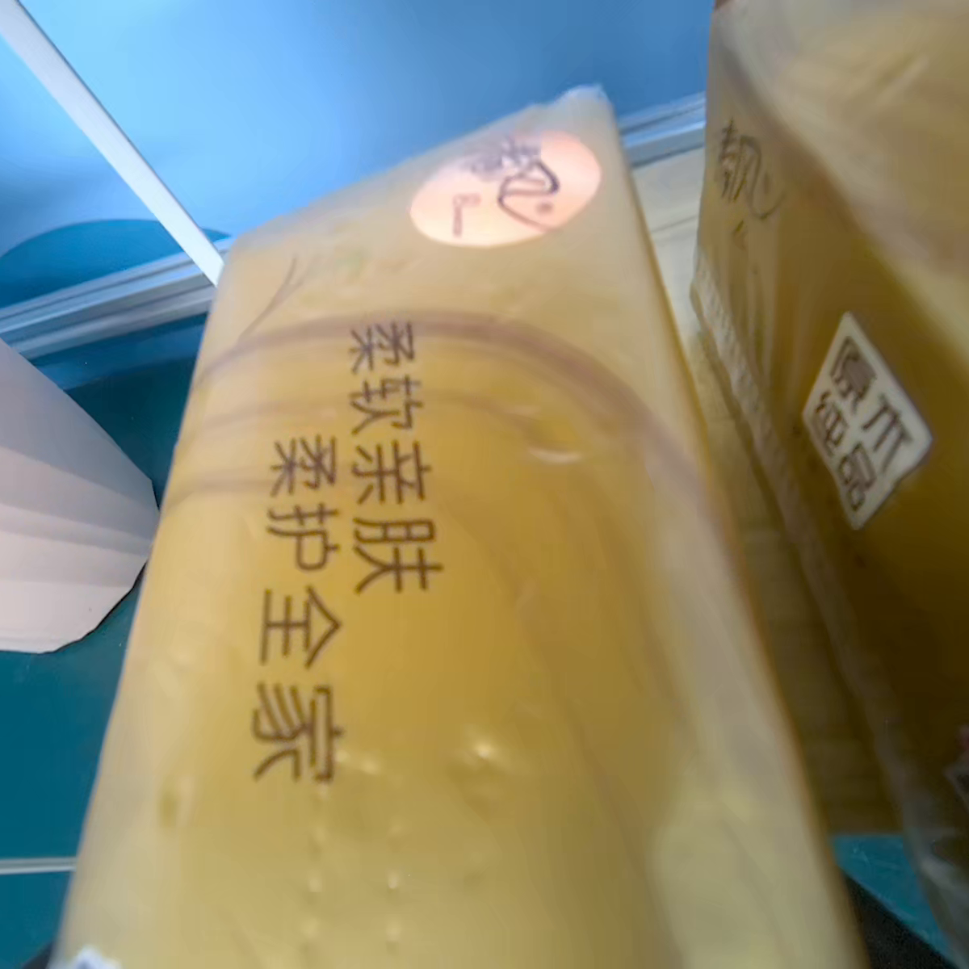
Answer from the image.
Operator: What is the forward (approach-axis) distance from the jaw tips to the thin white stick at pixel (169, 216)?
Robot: Approx. 16.0 centimeters.
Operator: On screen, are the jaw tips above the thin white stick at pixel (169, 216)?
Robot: No.
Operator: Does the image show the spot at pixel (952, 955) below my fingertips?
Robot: Yes.
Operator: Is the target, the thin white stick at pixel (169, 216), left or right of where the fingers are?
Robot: I'm going with left.
